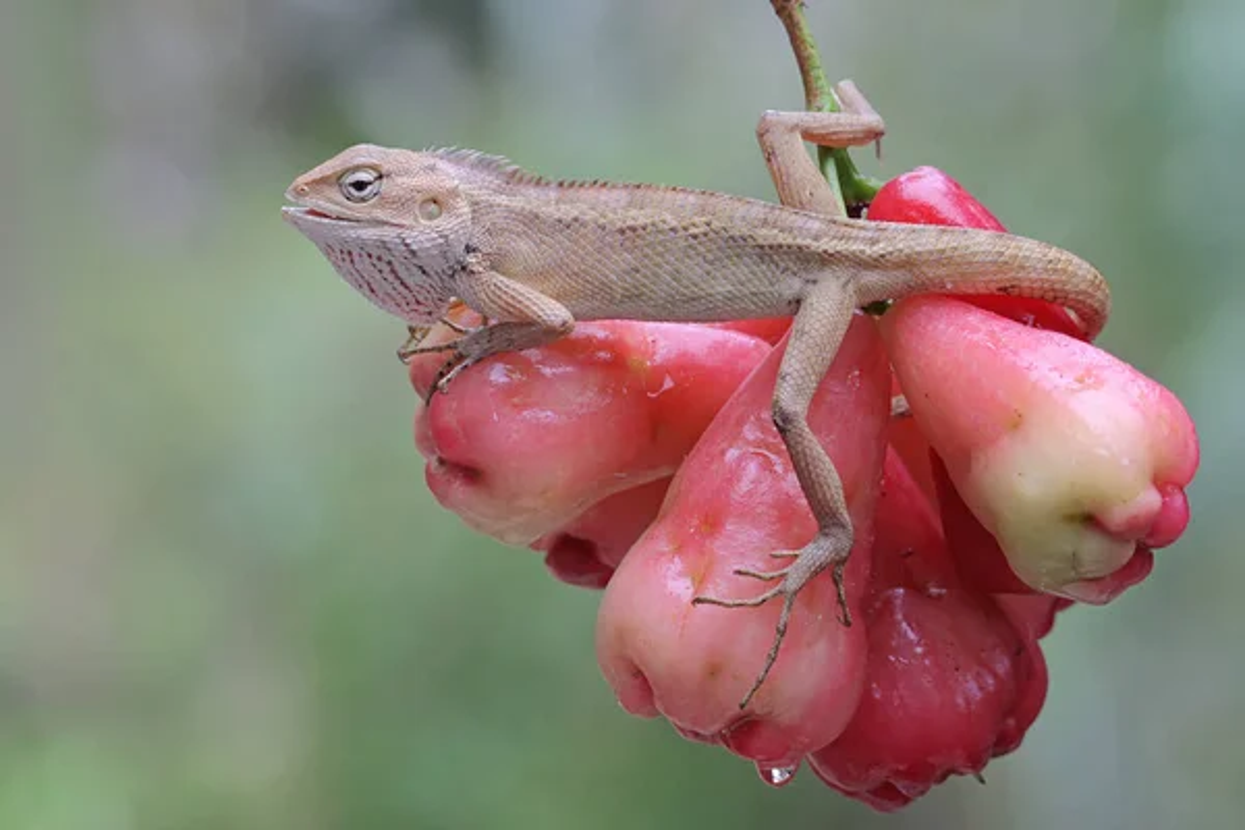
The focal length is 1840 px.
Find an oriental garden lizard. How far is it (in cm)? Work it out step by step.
Location: (665, 274)
Endpoints: (285, 212), (1094, 330)
Size in pixels = sqrt((1094 - 285)**2 + (330 - 212)**2) = 818 px
Real size ~ 10.5 cm
Depth = focal length * real size / size in pixels = 1840 * 10.5 / 818 = 23.6 cm
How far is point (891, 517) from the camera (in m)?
0.247
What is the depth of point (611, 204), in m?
0.238
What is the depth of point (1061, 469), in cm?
20.9
